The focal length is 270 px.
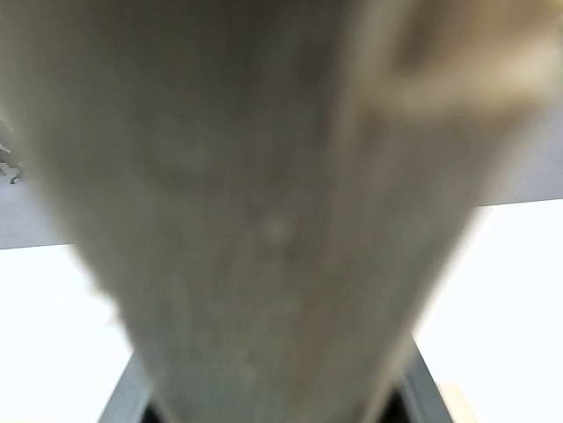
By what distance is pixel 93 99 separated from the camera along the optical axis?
0.134ft

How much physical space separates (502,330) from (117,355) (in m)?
0.352

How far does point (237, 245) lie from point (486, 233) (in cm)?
36.5

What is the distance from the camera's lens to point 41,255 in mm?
468

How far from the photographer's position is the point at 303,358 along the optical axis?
5.5 centimetres

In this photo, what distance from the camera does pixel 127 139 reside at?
4.2 centimetres

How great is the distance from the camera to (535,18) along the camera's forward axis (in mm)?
76

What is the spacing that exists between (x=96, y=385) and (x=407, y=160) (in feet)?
1.037

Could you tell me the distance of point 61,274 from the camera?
0.406 m

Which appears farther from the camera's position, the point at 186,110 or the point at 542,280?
the point at 542,280

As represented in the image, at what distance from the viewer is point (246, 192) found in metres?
0.044

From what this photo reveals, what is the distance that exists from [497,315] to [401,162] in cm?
26.4

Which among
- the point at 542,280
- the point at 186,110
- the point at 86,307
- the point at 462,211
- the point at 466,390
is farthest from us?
the point at 86,307

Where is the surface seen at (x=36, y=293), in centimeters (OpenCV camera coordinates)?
(-34.6, 9.3, 37.7)

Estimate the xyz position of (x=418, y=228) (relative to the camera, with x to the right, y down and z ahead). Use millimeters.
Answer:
(27, 0, 51)

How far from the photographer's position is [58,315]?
13.06 inches

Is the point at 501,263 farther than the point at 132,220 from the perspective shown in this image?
Yes

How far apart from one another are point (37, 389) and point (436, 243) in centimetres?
36.0

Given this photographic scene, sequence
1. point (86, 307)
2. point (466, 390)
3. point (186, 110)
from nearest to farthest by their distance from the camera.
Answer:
point (186, 110) < point (466, 390) < point (86, 307)

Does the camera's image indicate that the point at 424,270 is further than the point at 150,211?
Yes

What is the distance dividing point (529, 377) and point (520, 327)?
0.045m

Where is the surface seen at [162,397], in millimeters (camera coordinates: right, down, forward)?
(-26, 37, 59)

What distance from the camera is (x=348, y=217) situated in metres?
0.045
